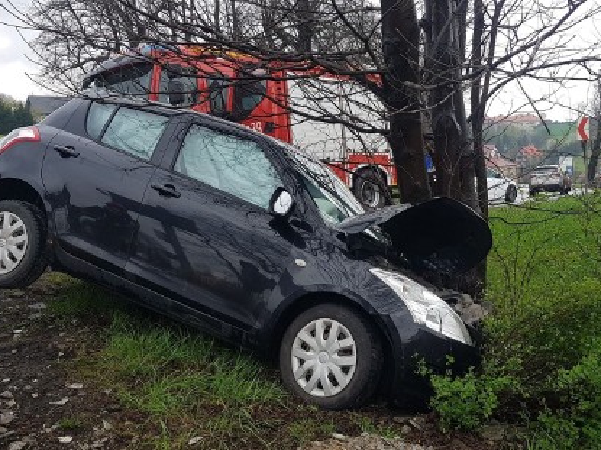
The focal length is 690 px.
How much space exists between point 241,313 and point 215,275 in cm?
30

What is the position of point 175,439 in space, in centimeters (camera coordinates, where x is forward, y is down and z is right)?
(368, 112, -65)

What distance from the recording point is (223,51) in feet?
18.8

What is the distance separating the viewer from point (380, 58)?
245 inches

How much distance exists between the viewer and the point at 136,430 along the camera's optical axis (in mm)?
3796

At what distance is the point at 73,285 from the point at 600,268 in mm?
4404

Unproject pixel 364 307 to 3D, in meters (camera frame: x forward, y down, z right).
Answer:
(4.10, 0.49, 0.38)

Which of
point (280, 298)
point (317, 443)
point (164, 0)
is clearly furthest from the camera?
point (164, 0)

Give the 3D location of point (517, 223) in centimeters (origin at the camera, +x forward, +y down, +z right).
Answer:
(671, -1, 214)

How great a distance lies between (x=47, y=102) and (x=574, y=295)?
5.36 metres

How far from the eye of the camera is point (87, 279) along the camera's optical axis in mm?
5008

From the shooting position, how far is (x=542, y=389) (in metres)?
3.90

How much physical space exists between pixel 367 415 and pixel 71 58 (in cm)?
465

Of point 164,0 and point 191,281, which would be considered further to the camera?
point 164,0

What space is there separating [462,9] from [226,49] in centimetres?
214

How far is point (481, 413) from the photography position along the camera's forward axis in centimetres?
386

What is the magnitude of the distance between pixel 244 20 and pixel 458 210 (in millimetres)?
2862

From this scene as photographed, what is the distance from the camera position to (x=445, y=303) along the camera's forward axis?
449 centimetres

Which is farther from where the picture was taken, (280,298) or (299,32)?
(299,32)

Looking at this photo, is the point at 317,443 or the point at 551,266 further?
the point at 551,266

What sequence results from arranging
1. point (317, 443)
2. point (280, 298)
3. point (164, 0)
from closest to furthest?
1. point (317, 443)
2. point (280, 298)
3. point (164, 0)

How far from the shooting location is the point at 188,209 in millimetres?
4707

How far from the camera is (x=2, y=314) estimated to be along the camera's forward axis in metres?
5.61
